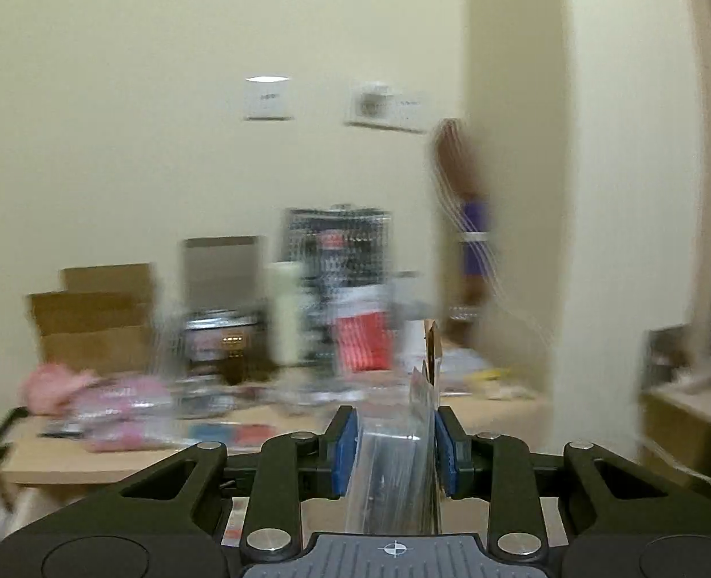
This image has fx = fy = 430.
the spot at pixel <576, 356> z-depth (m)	0.670
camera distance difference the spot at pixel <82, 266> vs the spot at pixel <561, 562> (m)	0.646
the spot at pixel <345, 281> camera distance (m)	0.751
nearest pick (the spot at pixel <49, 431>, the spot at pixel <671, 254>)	spot at pixel <49, 431>
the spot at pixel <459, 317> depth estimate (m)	0.859
